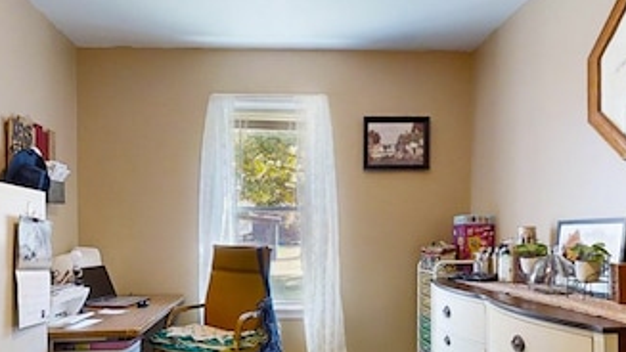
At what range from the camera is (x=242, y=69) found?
358cm

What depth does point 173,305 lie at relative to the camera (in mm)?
2910

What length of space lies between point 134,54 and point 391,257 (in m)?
2.35

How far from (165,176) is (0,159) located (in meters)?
1.12

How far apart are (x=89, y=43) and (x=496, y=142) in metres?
2.85

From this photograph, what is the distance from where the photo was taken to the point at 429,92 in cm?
374

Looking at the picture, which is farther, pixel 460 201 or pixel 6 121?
pixel 460 201

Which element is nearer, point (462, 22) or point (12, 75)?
point (12, 75)

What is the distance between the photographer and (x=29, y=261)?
1.82 meters

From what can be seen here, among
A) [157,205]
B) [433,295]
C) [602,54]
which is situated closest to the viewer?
[602,54]

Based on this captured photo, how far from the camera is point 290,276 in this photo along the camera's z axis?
356cm

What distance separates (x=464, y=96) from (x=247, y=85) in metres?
1.59

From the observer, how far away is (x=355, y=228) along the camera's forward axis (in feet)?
11.7

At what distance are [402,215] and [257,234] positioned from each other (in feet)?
3.54

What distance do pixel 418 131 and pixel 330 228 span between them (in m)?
0.97

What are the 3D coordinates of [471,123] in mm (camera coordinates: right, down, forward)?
(1151, -362, 3733)

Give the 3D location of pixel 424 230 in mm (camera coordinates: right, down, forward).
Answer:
(809, 417, 3629)

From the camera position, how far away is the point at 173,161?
11.4ft

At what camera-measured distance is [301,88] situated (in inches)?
142

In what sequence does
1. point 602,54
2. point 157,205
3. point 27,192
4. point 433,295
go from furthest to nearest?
point 157,205
point 433,295
point 602,54
point 27,192

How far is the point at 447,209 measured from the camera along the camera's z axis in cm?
367

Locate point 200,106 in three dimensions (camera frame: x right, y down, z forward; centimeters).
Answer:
(-82, -48, 354)

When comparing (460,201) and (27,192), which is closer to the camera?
(27,192)
